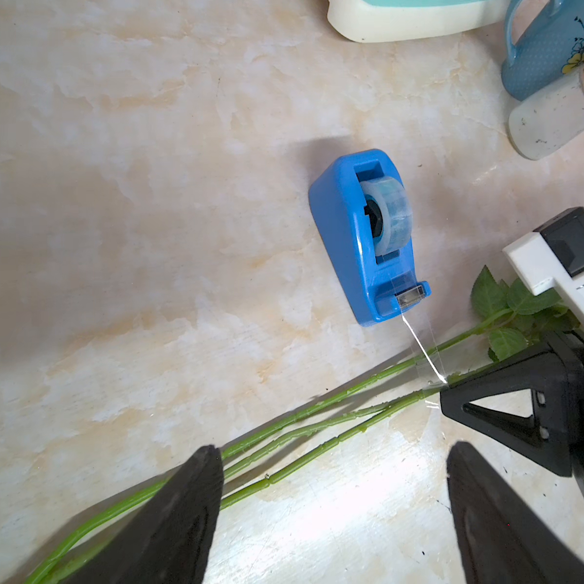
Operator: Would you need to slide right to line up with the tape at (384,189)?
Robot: yes
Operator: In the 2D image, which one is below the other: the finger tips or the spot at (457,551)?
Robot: the spot at (457,551)
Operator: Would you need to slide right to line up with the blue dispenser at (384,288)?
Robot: yes
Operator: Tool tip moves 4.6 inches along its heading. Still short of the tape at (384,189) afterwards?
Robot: yes
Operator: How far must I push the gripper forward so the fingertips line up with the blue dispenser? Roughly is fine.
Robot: 6 inches
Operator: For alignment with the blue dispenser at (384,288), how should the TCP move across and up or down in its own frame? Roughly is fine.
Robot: right: 2 inches, down: 1 inch
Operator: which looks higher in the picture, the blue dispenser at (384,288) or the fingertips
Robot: the blue dispenser at (384,288)
